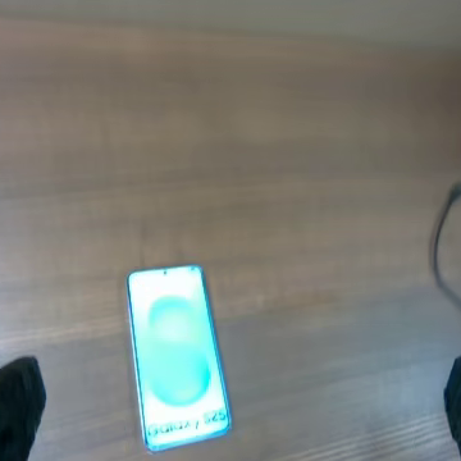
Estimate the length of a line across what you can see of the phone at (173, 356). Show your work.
True size ≈ 6.9 cm
Edge pixels: (134, 362), (217, 351)
Size in the image = √((217 − 134)² + (362 − 351)²) = 84 px
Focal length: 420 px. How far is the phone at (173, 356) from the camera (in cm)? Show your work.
Depth = focal length × true size ÷ size in the image = 420 × 6.9 ÷ 84 = 34.5 cm
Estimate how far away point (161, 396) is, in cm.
33.7
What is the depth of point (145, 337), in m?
0.35
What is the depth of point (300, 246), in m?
0.44
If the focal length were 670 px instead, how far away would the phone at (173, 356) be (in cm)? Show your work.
Depth = focal length × true size ÷ size in the image = 670 × 6.9 ÷ 84 = 55.0 cm
